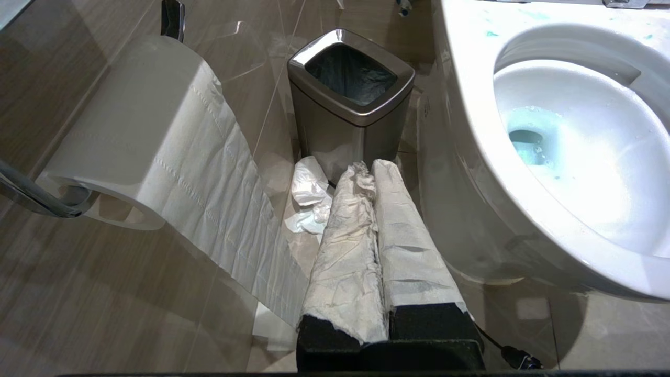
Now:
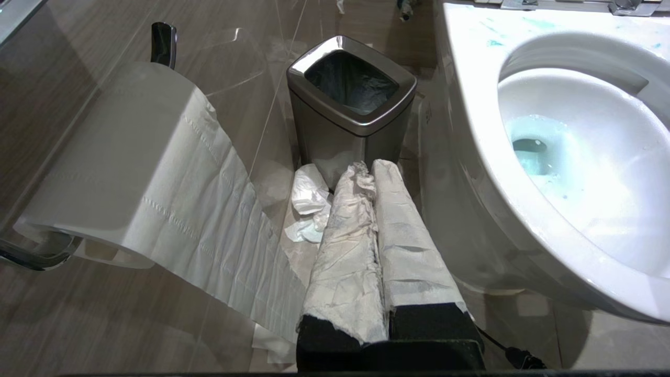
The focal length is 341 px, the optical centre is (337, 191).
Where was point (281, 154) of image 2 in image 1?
[281, 147]
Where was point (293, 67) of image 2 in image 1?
[294, 59]
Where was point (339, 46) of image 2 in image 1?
[339, 39]
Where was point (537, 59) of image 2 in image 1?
[533, 50]
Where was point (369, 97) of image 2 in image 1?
[368, 89]
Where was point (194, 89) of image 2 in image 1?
[202, 62]
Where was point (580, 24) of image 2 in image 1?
[574, 16]
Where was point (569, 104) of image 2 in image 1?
[564, 95]
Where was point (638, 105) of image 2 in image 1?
[631, 96]
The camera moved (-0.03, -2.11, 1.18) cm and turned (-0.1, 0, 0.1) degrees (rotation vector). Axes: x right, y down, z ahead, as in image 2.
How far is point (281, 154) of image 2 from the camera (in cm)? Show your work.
Match in image 1: (281, 147)
Lens distortion: small
With the camera's turn undone = (281, 147) rotated by (0.1, 0, -0.1) degrees = (281, 146)
Parallax in y = 146 - 154 = -8 px, too small to triangulate
Estimated depth ≈ 74.7 cm
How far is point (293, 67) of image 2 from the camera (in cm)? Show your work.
Match in image 1: (294, 59)
Lens distortion: small
With the camera's turn undone = (294, 59) rotated by (0.1, 0, -0.1) degrees = (294, 58)
Parallax in y = 58 - 67 = -9 px, too small to triangulate
Estimated depth ≈ 66.0 cm
